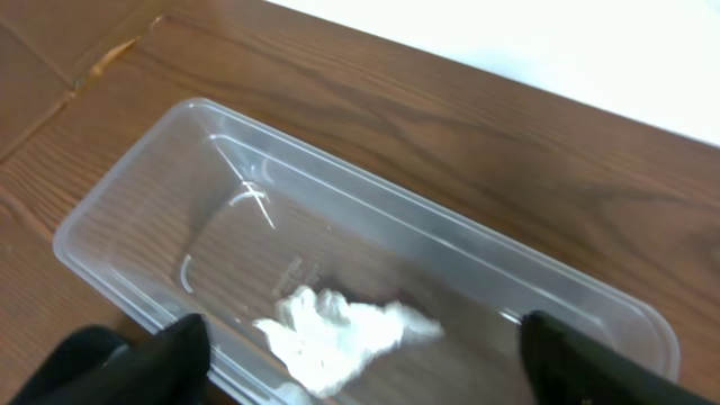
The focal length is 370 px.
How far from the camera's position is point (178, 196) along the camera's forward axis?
0.933 feet

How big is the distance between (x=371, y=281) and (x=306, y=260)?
0.186ft

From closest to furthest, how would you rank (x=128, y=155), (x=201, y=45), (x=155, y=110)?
(x=128, y=155)
(x=155, y=110)
(x=201, y=45)

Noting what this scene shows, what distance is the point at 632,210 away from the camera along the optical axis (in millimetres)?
298

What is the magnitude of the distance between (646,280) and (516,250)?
0.518ft

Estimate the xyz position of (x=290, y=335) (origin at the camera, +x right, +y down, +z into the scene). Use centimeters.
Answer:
(-5.1, 9.4, 25.8)

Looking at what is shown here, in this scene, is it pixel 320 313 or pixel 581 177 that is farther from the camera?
pixel 581 177

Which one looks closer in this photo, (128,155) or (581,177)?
(128,155)

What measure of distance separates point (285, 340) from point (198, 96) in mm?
284

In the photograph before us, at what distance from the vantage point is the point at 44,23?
39.8 cm

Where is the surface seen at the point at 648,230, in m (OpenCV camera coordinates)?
(0.229, 0.021, 0.290)

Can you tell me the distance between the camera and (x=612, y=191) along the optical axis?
0.307 metres

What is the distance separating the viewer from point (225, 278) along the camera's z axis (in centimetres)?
29.8

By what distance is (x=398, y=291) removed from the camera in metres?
0.281

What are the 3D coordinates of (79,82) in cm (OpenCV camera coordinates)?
(-32.8, -14.0, 41.8)

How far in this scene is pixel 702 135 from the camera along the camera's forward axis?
1.038ft

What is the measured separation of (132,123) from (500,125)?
0.379 meters

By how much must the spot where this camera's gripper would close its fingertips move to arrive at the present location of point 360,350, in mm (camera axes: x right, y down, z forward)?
(-1, 70, 163)

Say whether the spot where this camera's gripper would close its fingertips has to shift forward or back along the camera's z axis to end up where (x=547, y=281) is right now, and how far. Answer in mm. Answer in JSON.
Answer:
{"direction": "forward", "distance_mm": 103}

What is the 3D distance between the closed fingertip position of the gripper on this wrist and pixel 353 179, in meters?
0.144

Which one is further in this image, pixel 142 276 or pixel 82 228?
pixel 142 276

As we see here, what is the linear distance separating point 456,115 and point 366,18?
0.157 meters

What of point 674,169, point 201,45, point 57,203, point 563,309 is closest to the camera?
point 563,309

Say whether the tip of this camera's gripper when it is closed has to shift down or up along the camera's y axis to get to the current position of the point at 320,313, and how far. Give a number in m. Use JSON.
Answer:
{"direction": "down", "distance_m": 0.047}

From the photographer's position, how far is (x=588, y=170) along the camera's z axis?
12.50 inches

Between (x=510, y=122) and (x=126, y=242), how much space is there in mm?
340

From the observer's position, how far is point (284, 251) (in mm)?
305
